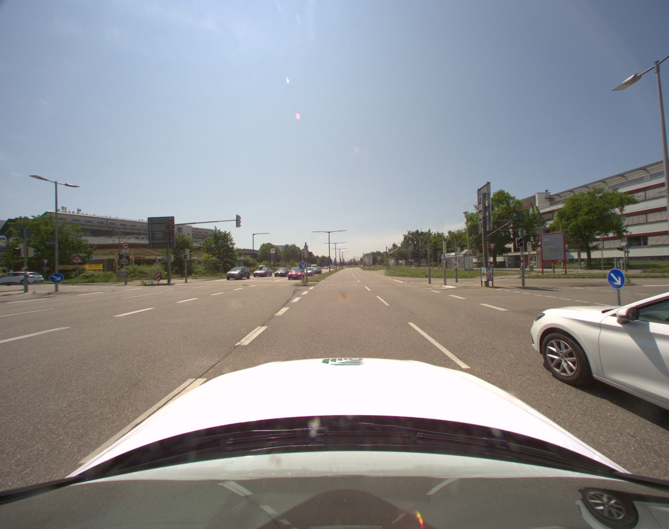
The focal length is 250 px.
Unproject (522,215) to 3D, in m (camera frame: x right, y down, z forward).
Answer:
(35.79, -9.08, 48.78)

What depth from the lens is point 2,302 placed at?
1194cm

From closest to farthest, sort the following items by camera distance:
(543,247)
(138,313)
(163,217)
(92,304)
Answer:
(138,313)
(92,304)
(543,247)
(163,217)

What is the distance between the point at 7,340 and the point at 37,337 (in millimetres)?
554

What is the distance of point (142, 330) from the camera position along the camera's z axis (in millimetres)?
6107

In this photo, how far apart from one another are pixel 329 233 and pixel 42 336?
161ft

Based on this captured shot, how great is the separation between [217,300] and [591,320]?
12413 mm

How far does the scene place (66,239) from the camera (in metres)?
35.1

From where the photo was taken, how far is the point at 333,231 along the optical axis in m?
53.8

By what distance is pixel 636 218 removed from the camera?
36.2 metres

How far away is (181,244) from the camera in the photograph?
1666 inches

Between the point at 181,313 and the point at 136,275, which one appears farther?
the point at 136,275

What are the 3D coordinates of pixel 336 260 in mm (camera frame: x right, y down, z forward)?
(-925, -843, 79946)

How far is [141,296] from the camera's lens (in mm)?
13640

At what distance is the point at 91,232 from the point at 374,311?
91.4 m

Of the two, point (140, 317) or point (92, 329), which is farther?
point (140, 317)

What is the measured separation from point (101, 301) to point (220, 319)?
8.97 m

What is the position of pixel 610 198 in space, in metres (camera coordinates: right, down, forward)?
(32.96, -7.77, 30.45)

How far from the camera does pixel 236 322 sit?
6.96 m

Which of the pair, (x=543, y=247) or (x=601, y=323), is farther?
(x=543, y=247)

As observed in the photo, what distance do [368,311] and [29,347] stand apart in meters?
7.92

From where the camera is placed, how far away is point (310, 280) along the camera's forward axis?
25357 mm

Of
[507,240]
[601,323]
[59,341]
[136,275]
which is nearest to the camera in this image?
[601,323]
